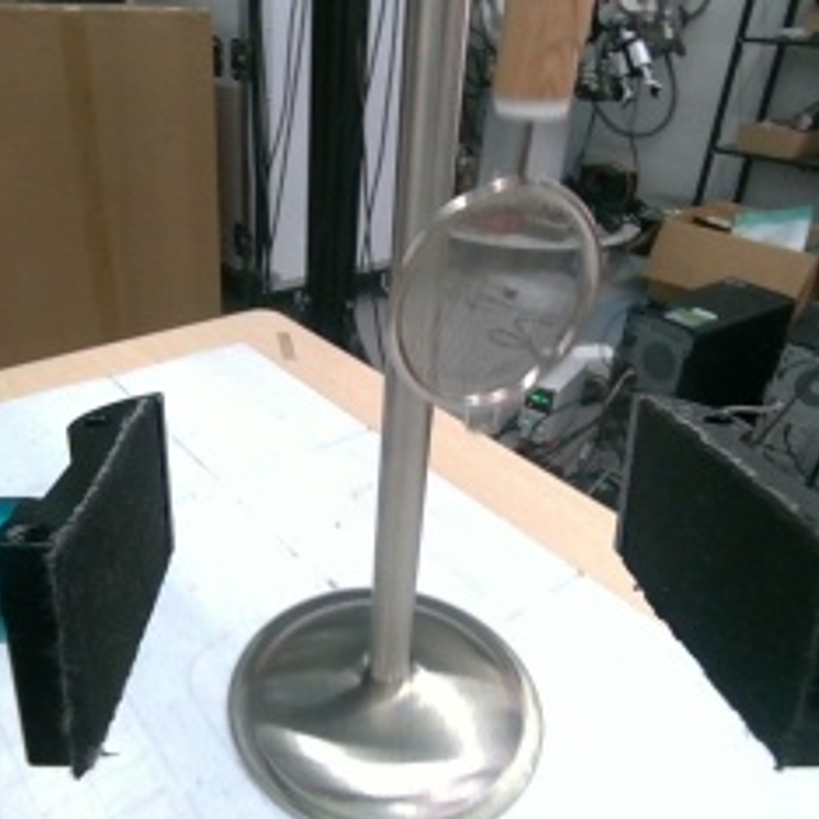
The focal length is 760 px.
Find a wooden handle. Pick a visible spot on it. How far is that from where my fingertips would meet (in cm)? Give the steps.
Where the fingertips would meet: at (378, 463), depth ≈ 11.2 cm
Wooden handle: at (544, 43), depth ≈ 17.8 cm
Ahead = object depth - fingertip depth = 17.8 - 11.2 = 6.6 cm
Right of the fingertips ≈ 4.4 cm
Down from the fingertips ≈ -9.5 cm
Straight-line distance = √(ahead² + right² + down²) = √(6.6² + 4.4² + (-9.5)²) = 12.4 cm
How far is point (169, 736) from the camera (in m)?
0.348
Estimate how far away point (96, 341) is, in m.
2.086
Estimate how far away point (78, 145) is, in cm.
183.2
